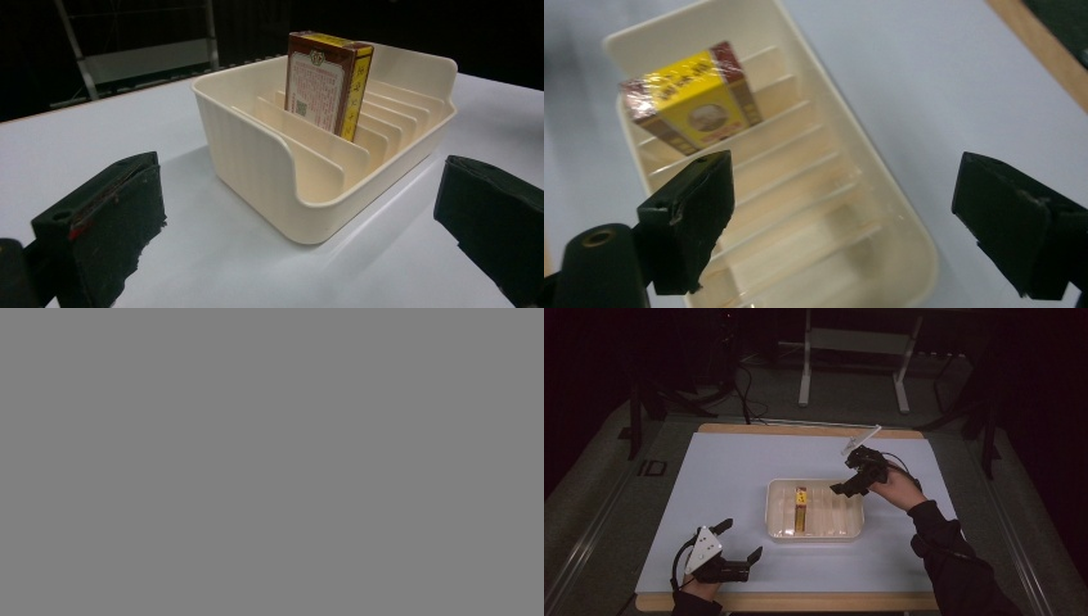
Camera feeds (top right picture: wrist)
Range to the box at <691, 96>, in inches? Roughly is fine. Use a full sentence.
In this image, the depth of the box at <691, 96> is roughly 6 inches.

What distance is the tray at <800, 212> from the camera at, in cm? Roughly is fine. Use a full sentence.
The estimated depth of the tray at <800, 212> from the camera is 22 centimetres.

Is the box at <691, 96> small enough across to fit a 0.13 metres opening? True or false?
True

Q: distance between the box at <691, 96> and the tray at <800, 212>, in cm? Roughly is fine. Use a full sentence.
The distance of the box at <691, 96> from the tray at <800, 212> is about 12 centimetres.

